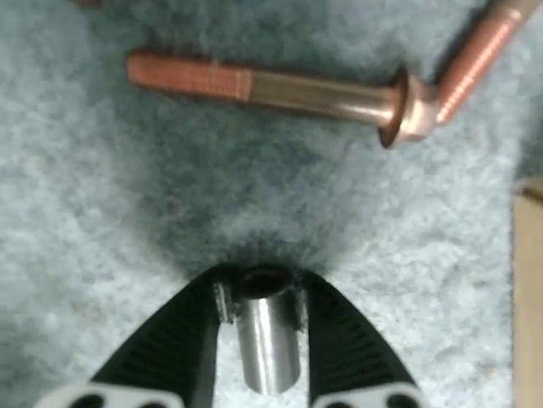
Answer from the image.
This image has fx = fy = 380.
At what distance from the camera does pixel 497,38 appear? In inches, please. No need to be exact. Just the number.

4

Pixel 13,251 or pixel 154,375: which one is nearer the camera?

pixel 154,375

How far from the camera would you say pixel 475,118 is? In inches, please. No need to be exact. Just the number.

5

does pixel 497,258 sit closer to the lens than pixel 355,310 does
(yes/no)

No

Check whether the distance from the camera to pixel 231,44 is below 8 inches. (yes/no)

Yes

